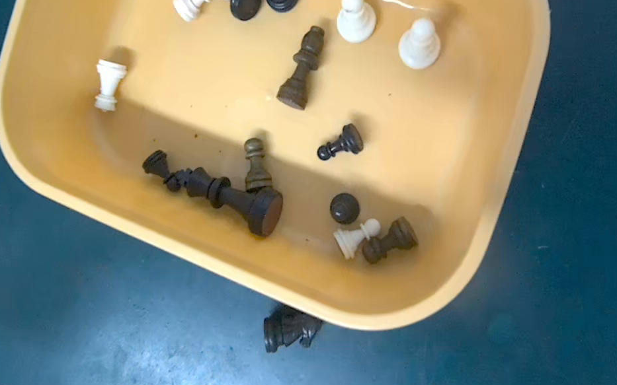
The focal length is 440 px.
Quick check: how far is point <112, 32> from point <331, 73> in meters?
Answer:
0.140 m
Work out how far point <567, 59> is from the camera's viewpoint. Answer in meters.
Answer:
0.239 m
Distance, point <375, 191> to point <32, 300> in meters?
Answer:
0.235 m
